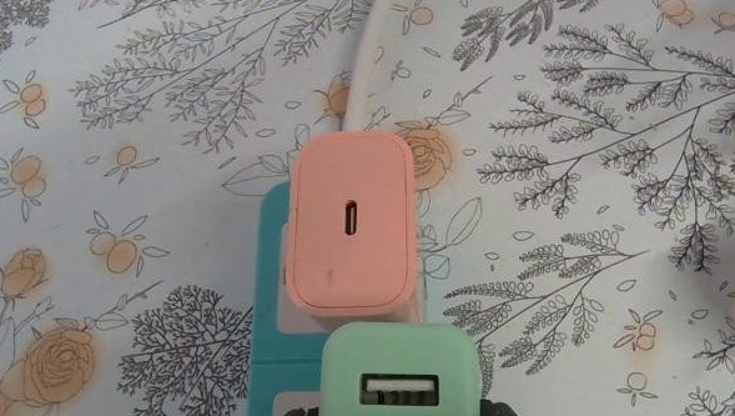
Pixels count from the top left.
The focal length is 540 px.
Who is nearer to the camera, the spot at pixel (690, 381) or the spot at pixel (649, 79)?
It looks like the spot at pixel (690, 381) is nearer.
What is the depth value of the spot at pixel (622, 336)? Roughly is fine.
Maybe 167mm.
How far is the spot at pixel (696, 316) from where the picture was taken? Roughly is fine.
Depth: 167mm.
Camera distance of the spot at pixel (389, 58)? Roughly is fine.
220mm.
Estimate the camera's range to the spot at pixel (266, 412). Roughly is fine.
Approximately 134mm.
